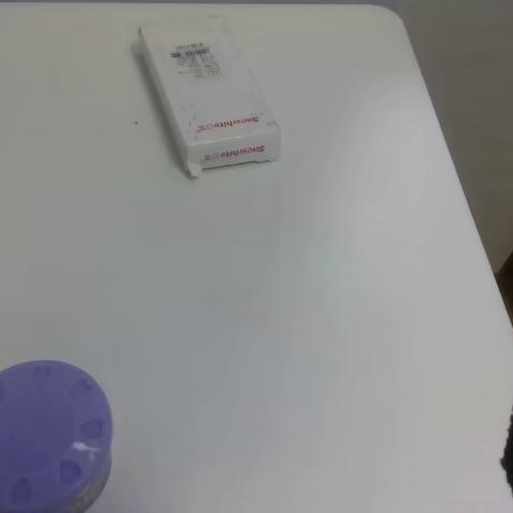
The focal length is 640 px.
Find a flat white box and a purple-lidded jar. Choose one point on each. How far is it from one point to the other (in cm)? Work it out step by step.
Flat white box: at (208, 96), depth ~ 50.5 cm
Purple-lidded jar: at (40, 432), depth ~ 31.3 cm
Offset in the image plane ~ 22.4 cm
Depth offset = 50.5 - 31.3 = 19.2 cm
Distance = sqrt(offset in the image plane**2 + depth offset**2) = sqrt(22.4**2 + 19.2**2) = 29.5 cm
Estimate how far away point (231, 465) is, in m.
0.36
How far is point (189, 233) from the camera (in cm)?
46.1
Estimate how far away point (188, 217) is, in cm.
47.0
